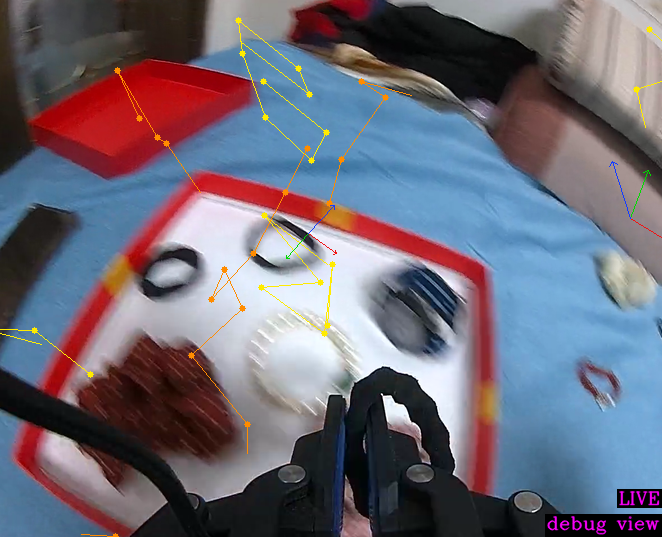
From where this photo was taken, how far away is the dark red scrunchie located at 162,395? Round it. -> 15cm from the camera.
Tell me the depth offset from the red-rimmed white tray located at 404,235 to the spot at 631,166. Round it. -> I'd say 15cm.
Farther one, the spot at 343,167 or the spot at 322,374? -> The spot at 343,167 lies farther out.
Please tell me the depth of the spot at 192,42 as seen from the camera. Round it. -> 82cm from the camera.
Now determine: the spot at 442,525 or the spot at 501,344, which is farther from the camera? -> The spot at 501,344 is the farther one.
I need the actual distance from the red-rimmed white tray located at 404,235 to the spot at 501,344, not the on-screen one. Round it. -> ~12cm
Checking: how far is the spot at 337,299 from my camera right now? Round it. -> I'd estimate 25cm.
